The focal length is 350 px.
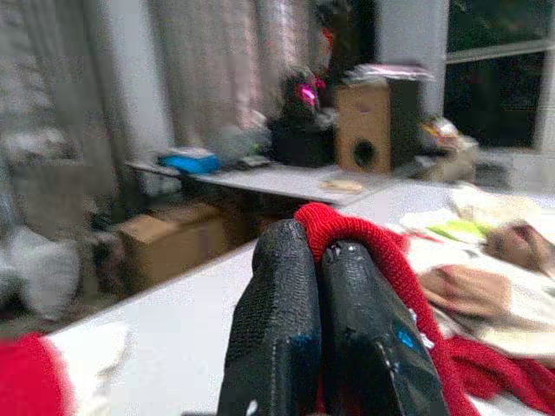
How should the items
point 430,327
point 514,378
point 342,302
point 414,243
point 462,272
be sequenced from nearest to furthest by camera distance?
point 342,302 < point 430,327 < point 514,378 < point 462,272 < point 414,243

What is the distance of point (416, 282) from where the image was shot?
8.5cm

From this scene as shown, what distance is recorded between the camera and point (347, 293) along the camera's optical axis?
66mm

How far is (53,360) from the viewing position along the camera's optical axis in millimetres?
454

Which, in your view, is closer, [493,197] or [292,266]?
[292,266]

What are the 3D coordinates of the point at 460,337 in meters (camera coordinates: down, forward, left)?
(0.157, 0.427, -0.218)

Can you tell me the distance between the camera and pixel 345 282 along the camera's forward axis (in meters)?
0.069

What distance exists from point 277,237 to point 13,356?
535 millimetres

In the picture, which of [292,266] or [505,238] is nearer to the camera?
[292,266]

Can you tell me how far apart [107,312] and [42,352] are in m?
0.132

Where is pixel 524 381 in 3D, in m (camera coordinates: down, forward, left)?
(0.183, 0.371, -0.256)

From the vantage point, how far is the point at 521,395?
364 millimetres

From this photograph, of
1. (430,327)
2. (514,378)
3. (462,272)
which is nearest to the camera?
(430,327)

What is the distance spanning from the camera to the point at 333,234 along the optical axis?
0.274 feet

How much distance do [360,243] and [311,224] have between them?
12 mm

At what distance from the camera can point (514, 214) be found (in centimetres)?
77.9

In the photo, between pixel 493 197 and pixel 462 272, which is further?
pixel 493 197

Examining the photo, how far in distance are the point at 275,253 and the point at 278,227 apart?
0.013 meters

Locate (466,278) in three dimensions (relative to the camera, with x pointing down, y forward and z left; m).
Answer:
(0.092, 0.455, -0.241)

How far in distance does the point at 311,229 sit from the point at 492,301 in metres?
0.437

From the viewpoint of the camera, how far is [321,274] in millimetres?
79

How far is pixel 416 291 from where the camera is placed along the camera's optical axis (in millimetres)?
84

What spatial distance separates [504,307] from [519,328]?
0.028 metres
